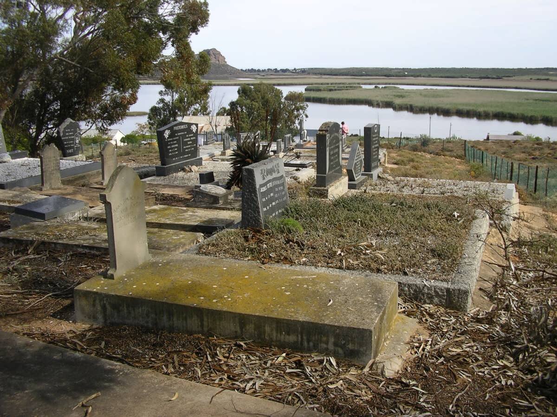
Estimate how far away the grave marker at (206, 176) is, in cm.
1004.4
